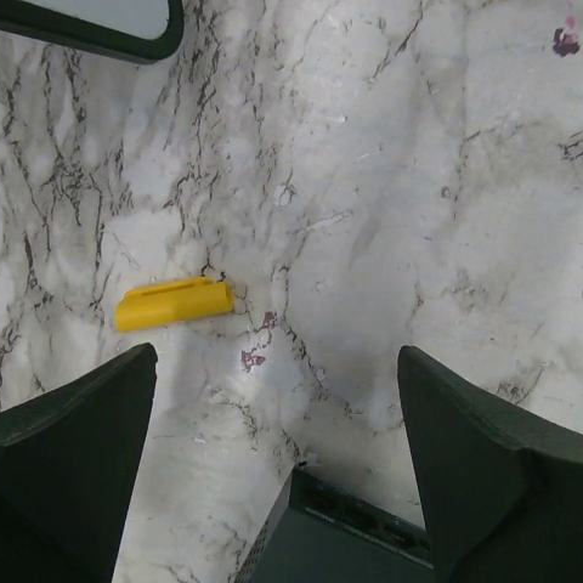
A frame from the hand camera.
Query: Please say which way the yellow cap near (194,298) must be moved horizontally for it to be centred in this photo.
Result: right
Query: Would the gripper's fingertips pass the yellow cap near (194,298) on a forward move of 1 centimeter? Return a boolean.
Result: false
Query: Image question: is the yellow cap near (194,298) up or down from the whiteboard near (141,18)?
Result: down
Query: Which way — left or right — should the gripper slide to avoid the whiteboard near (141,18)?
Result: right
